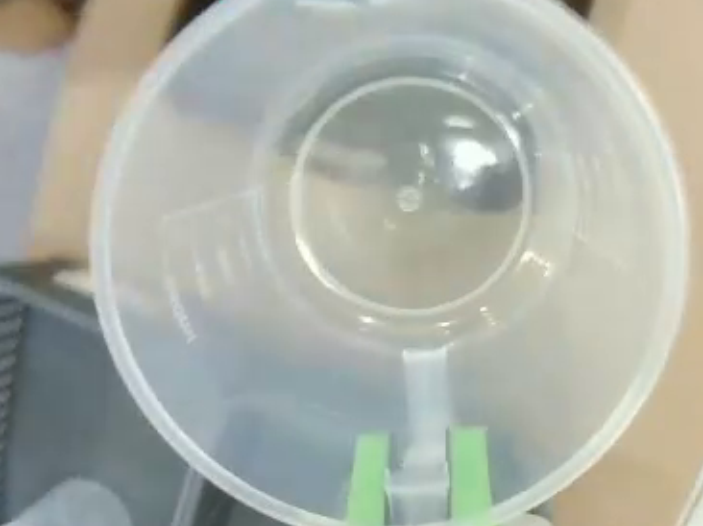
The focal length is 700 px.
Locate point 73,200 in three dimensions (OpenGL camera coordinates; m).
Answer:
(-0.232, 0.053, -0.552)

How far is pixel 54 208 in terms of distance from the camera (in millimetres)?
556

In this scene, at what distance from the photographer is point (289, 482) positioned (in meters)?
0.12

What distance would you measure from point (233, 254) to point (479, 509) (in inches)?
3.15

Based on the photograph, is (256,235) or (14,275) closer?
(256,235)

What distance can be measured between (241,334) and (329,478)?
1.58 inches

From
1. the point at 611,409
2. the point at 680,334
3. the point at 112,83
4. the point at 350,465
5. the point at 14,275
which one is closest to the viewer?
the point at 611,409

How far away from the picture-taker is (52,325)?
1.844 ft

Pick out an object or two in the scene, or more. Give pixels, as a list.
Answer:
- clear measuring beaker (396, 198)

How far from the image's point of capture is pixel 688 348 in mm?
494

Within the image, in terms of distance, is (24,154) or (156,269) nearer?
(156,269)

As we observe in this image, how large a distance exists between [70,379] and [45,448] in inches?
3.06

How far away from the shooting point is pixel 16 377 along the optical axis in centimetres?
57.1

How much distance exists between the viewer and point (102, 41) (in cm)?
53.1

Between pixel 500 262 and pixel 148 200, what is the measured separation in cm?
10.2

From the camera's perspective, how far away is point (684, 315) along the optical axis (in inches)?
19.35

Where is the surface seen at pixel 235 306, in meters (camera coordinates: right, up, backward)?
(-0.026, -0.010, -0.155)

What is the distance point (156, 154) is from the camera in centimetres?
12.0
